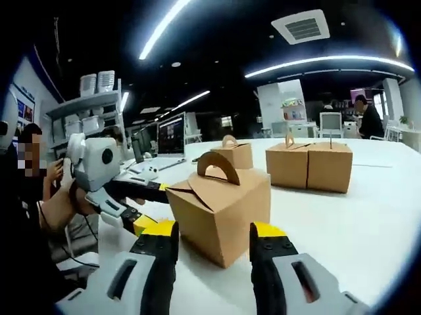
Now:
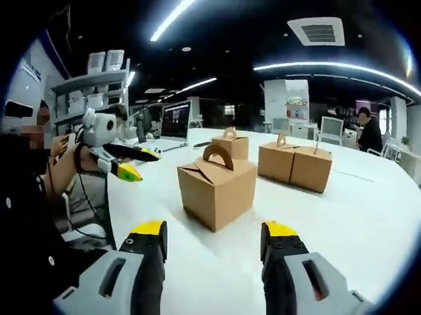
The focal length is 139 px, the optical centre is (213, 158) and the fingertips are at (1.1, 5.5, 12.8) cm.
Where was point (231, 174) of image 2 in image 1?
[239, 191]
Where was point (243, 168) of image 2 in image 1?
[252, 180]
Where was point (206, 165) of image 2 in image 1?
[202, 182]
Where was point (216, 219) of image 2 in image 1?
[221, 251]
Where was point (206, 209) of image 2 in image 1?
[208, 241]
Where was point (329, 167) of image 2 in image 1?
[351, 160]
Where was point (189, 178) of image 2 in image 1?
[180, 202]
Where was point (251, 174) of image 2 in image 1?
[264, 186]
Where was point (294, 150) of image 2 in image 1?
[306, 148]
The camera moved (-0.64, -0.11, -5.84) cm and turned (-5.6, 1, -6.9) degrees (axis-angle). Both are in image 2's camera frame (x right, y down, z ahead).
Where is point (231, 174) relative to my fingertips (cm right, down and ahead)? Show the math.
Same point in image 1: (239, 191)
Lens distortion: small
Without the rotation = (239, 191) rotated by (5.6, -1, 6.9) degrees = (233, 180)
Disparity in y = 180 - 174 = 6 px, too small to triangulate
Depth ~ 19.0 cm
Right of the camera = (x - centre x) * depth / focal length = (231 - 213) * 19.0 / 139 = 2.5 cm
Down from the camera = (y - centre y) * depth / focal length = (174 - 158) * 19.0 / 139 = 2.2 cm
From the fingertips = (right, down, depth) - fingertips = (2.5, 2.2, 19.0) - (1.1, 5.5, 12.8) = (1.4, -3.3, 6.2) cm
Between the fingers? no
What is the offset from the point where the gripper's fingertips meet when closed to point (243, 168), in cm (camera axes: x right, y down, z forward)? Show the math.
Same point in image 1: (252, 180)
Lens distortion: small
Without the rotation = (252, 180) rotated by (5.6, -1, 6.9) degrees = (247, 170)
Disparity in x = 247 - 243 = 4 px, too small to triangulate
Depth ~ 20.8 cm
Right of the camera = (x - centre x) * depth / focal length = (243 - 213) * 20.8 / 139 = 4.5 cm
Down from the camera = (y - centre y) * depth / focal length = (168 - 158) * 20.8 / 139 = 1.5 cm
From the fingertips = (right, down, depth) - fingertips = (4.5, 1.5, 20.8) - (1.1, 5.5, 12.8) = (3.4, -4.0, 8.0) cm
Between the fingers? no
